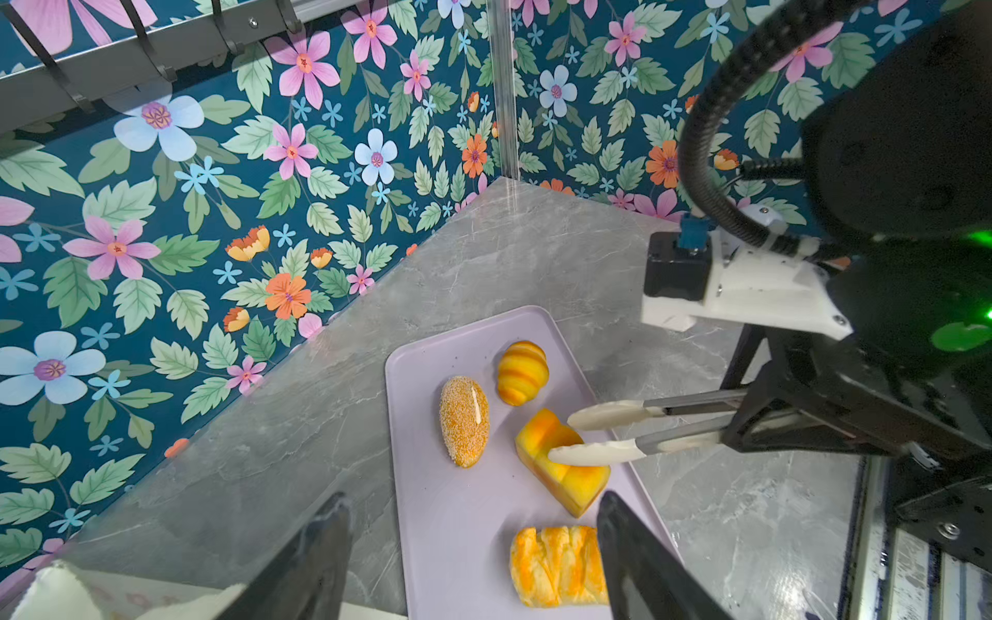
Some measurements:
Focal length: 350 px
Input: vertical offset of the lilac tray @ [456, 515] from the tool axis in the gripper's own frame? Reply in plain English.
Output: In the gripper's own frame, the vertical correction needed to align with the lilac tray @ [456, 515] is 0.281 meters down.
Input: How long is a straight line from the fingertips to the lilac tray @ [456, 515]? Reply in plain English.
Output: The gap from the gripper tips to the lilac tray @ [456, 515] is around 0.342 meters.
